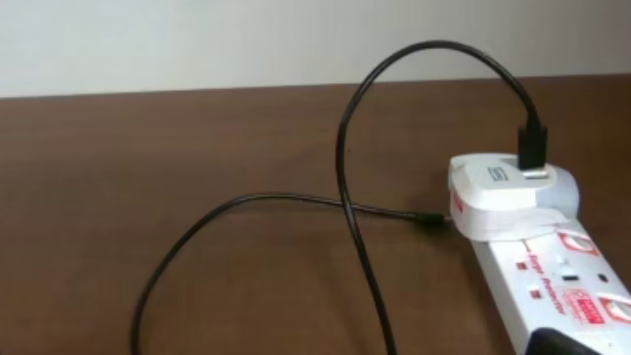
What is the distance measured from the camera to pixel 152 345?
31.8 cm

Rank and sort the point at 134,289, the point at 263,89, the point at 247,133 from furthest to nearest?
the point at 263,89 → the point at 247,133 → the point at 134,289

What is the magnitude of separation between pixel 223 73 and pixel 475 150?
278mm

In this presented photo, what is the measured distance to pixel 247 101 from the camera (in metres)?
0.595

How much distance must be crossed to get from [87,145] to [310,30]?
10.12 inches

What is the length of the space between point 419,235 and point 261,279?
0.378ft

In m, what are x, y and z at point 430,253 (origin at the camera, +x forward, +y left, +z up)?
(0.388, -0.075, -0.050)

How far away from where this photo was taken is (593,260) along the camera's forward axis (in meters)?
0.341

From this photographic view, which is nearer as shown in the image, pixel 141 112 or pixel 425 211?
pixel 425 211

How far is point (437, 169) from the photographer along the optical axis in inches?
18.75

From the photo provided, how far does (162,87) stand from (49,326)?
347mm

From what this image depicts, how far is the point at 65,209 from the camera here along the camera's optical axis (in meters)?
0.429

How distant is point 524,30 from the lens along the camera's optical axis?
0.610 metres

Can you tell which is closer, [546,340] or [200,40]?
[546,340]

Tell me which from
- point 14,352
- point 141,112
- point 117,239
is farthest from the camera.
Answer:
point 141,112

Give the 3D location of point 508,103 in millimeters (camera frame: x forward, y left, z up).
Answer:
(582, -190, 75)

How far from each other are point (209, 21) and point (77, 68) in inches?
6.30

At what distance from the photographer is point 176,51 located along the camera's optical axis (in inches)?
23.45

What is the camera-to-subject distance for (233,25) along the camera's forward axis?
586 mm

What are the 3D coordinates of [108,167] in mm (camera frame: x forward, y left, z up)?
(482, 183, 8)

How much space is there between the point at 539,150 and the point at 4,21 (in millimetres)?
536

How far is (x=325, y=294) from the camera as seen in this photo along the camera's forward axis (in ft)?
1.159
